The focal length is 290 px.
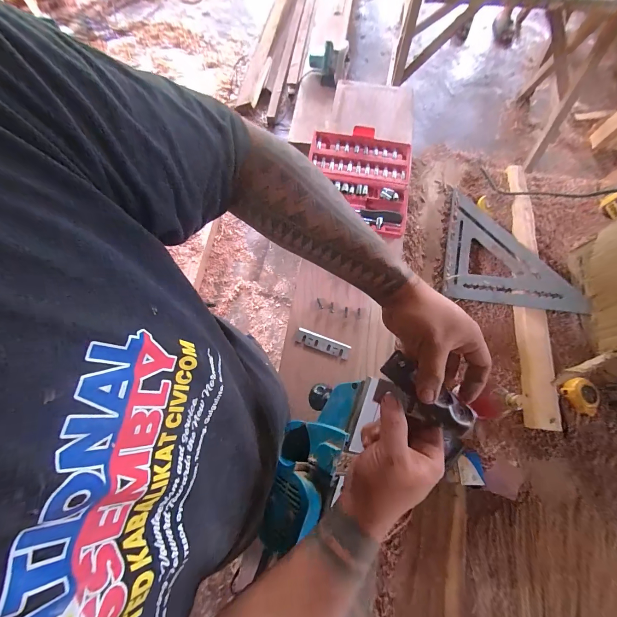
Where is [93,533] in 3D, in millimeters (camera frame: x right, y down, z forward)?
(-115, 121, 156)

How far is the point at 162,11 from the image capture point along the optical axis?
188.9 cm

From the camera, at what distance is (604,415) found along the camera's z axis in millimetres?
583

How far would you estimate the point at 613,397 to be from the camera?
1.891 ft

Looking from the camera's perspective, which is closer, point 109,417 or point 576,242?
point 109,417

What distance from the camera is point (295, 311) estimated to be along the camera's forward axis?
612 millimetres

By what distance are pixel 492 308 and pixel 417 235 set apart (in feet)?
0.824

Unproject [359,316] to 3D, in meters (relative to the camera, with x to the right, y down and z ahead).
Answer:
(0.106, 0.016, 0.600)

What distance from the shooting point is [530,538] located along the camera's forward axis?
0.556 meters

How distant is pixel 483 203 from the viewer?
0.749 metres

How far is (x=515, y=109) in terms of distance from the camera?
6.430ft

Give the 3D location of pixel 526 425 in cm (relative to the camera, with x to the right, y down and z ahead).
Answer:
(45.1, 24.3, 60.2)

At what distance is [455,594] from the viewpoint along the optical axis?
1.799ft

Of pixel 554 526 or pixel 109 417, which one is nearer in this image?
pixel 109 417

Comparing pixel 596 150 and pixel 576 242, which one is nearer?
pixel 576 242

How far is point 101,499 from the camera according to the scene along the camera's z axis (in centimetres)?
15.2

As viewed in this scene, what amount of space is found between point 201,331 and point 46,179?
135mm

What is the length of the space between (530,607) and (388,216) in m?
0.776

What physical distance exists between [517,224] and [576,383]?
38.2 cm

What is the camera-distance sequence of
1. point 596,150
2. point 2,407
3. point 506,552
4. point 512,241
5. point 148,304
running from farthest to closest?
point 596,150, point 512,241, point 506,552, point 148,304, point 2,407

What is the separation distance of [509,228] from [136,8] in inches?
104.37

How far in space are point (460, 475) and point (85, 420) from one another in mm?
649

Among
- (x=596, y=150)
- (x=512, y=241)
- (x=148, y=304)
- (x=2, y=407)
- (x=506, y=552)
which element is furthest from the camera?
(x=596, y=150)
